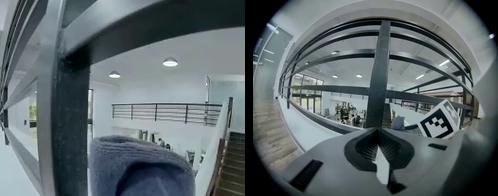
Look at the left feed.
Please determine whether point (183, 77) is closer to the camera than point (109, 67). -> yes
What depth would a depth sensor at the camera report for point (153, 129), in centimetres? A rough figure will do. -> 719 cm
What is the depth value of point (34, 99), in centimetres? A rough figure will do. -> 643 cm
